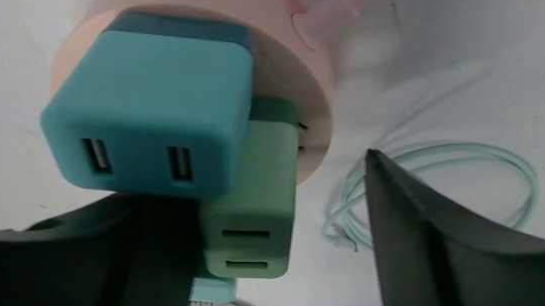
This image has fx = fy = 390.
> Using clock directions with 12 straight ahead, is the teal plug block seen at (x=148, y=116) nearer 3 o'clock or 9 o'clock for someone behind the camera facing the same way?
9 o'clock
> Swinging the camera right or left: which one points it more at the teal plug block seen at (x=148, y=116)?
Left
